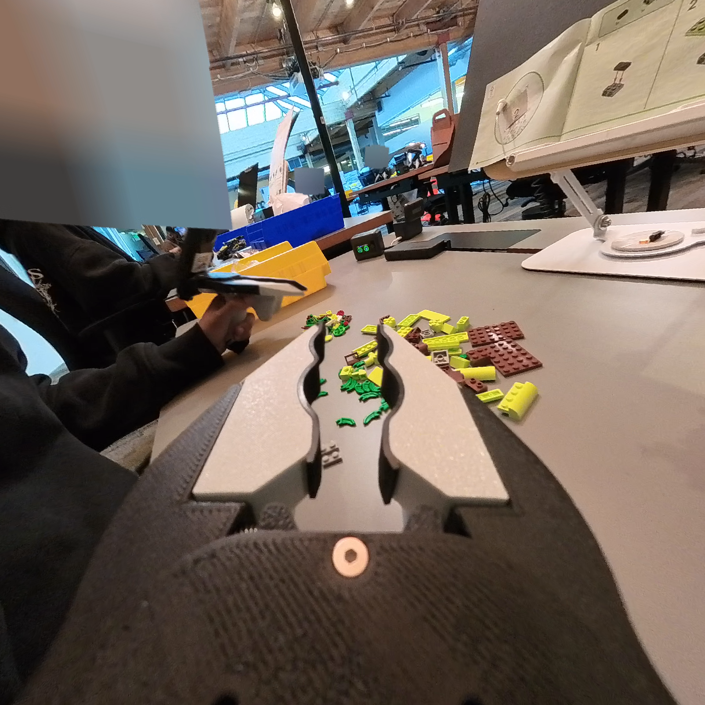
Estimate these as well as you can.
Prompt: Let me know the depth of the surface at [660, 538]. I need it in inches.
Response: ~5.2 in

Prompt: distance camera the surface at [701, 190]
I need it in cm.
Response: ~222.3 cm

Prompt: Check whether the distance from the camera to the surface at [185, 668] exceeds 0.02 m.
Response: Yep

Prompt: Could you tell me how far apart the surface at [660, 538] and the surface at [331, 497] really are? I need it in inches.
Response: ~6.6 in

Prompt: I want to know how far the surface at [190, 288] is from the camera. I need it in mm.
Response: ~445 mm

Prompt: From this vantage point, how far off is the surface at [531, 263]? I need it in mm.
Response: ~422 mm

